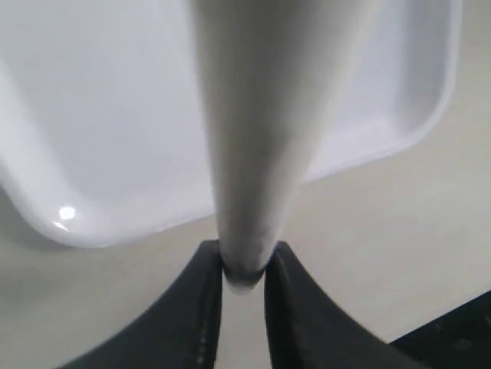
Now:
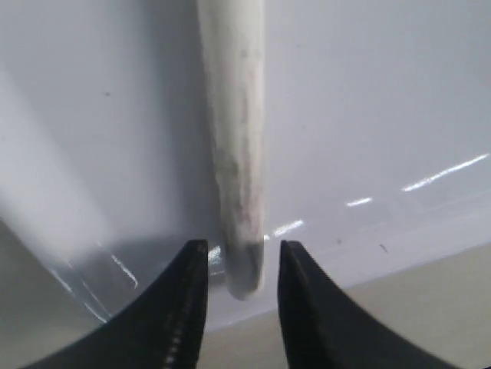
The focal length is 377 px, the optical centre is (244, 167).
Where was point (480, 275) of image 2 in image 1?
[390, 213]
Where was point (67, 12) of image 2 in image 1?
out of view
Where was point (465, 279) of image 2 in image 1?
[377, 216]
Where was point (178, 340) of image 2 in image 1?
on the gripper
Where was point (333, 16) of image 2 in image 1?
out of view
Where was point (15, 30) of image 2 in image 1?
out of view
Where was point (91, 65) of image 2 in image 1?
out of view
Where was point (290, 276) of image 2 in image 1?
on the gripper
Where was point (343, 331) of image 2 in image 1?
on the gripper
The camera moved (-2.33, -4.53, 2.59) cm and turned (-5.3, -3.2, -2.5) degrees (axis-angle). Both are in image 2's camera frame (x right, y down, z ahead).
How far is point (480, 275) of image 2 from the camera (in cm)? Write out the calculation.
Match in image 1: (390, 213)
Lens distortion: small
Corrected for the turn = (390, 213) rotated by (5.3, 3.2, 2.5) degrees = (412, 185)
Disparity in y = 185 - 275 = -90 px
Pixels from centre = 185 - 167 = 18 px
Depth = (focal length * move down - pixels from centre * move ahead) / disparity = (377 * (-4.53) - 18 * 2.59) / (-90) = (-1707.81 - 46.62) / (-90) = -1754.43 / (-90) = 19.5 cm
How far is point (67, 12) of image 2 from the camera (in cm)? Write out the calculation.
Match in image 1: out of view, so can't triangulate
Depth: about 8.5 cm
